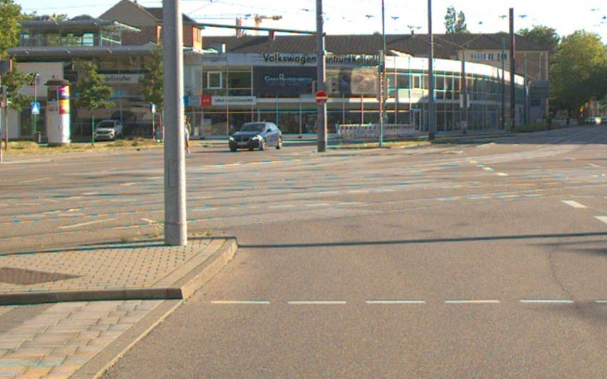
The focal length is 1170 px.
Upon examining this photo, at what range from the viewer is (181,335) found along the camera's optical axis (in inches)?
344

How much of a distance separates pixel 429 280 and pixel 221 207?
9734 mm

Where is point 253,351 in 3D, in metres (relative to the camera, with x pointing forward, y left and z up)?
(8.14, 0.34, -1.05)

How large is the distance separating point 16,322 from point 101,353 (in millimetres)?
1687

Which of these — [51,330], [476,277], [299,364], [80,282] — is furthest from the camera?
[476,277]

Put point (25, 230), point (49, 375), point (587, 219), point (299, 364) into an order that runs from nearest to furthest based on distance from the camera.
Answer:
point (49, 375) < point (299, 364) < point (25, 230) < point (587, 219)

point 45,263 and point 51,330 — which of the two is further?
point 45,263

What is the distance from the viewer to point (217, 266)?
12.1 meters

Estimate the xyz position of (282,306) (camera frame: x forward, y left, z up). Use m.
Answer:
(10.15, 0.17, -0.95)

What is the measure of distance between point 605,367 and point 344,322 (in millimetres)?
2289

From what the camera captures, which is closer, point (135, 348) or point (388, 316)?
point (135, 348)

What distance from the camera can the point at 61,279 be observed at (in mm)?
10947

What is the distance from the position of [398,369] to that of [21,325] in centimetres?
319

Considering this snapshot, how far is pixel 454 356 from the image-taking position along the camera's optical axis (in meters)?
7.95

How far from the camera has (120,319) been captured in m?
9.30

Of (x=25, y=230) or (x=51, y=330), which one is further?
(x=25, y=230)

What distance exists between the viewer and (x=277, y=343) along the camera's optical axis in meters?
8.46

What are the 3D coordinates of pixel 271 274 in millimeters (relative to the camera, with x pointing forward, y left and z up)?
(12084, 316, -827)

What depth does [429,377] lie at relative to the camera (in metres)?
7.27

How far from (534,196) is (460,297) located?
12.6m

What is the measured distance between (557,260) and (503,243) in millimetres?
1660

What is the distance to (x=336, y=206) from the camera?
20.9 metres

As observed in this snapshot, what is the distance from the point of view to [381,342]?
8511mm
